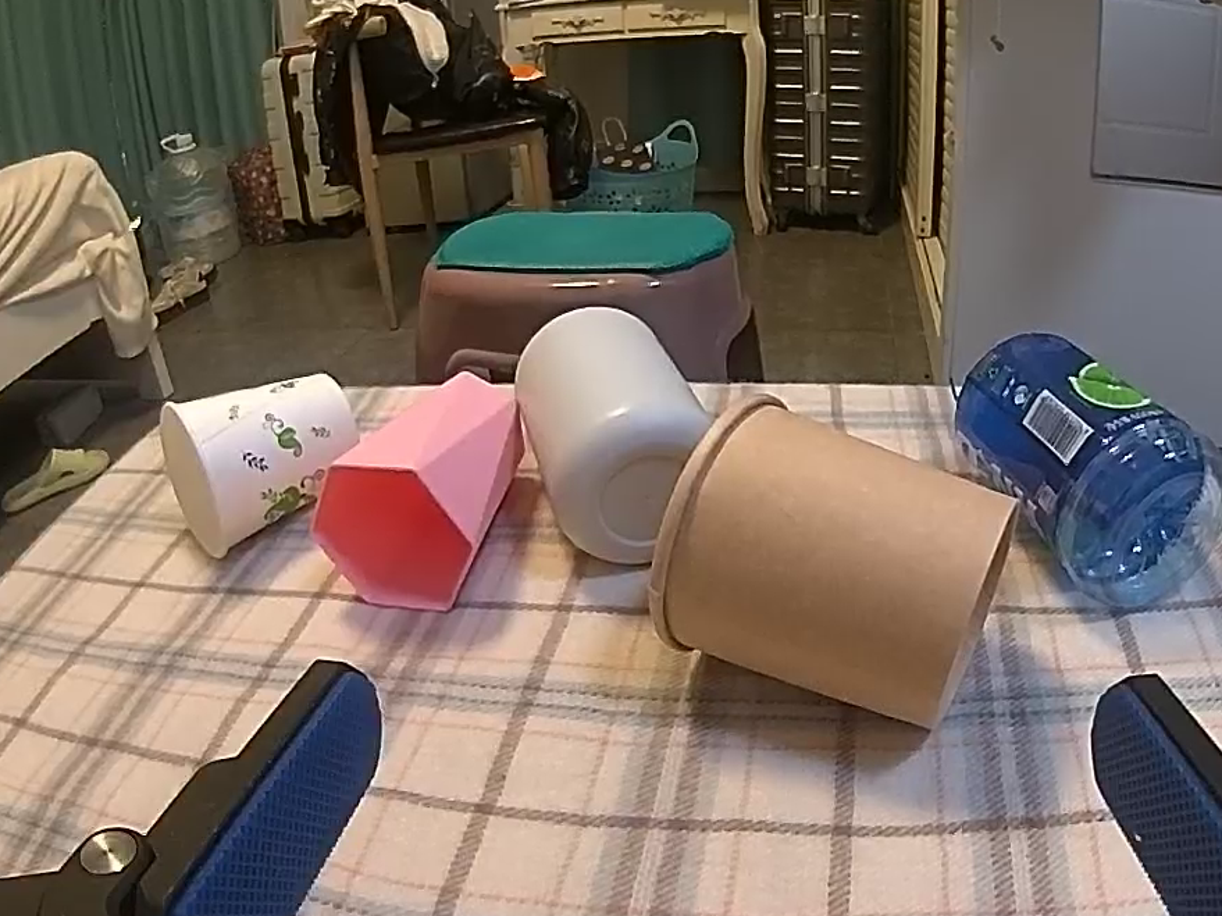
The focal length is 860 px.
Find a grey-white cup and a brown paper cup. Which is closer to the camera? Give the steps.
Grey-white cup: pixel (604, 452), depth ≈ 29.9 cm
Brown paper cup: pixel (826, 563), depth ≈ 22.6 cm
Comparison: 22.6 < 29.9
Closer: brown paper cup
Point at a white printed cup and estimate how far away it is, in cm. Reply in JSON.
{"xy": [256, 459], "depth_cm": 32.1}
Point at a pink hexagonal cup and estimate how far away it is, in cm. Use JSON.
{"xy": [423, 508], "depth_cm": 28.6}
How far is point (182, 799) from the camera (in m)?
0.07
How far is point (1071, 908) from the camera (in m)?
0.19
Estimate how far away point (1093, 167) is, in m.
1.13
